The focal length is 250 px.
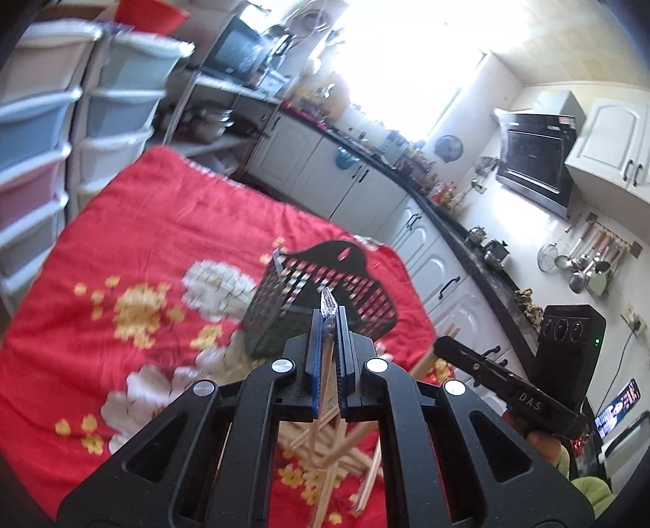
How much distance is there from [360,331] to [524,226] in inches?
64.07

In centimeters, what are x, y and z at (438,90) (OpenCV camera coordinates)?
(120.6, -177.5, 199.2)

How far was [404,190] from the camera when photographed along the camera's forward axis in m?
1.941

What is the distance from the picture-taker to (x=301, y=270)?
31.2cm

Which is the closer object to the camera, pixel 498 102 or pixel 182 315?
pixel 182 315

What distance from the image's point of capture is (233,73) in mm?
836

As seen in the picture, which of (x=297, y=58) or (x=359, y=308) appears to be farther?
(x=297, y=58)

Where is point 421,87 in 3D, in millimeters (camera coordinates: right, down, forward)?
(1004, -1776, 2013)

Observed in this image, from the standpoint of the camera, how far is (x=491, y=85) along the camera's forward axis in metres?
1.768

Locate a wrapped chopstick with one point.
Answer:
(327, 303)

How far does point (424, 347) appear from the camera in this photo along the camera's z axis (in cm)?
51.2

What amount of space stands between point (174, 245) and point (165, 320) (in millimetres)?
136

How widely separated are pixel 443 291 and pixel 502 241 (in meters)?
0.738

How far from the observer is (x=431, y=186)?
227.2 cm

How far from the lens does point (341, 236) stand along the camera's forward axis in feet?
2.343

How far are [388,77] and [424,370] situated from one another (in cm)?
273.0

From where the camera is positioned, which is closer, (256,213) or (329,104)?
(256,213)

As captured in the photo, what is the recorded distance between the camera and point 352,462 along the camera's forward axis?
9.04 inches
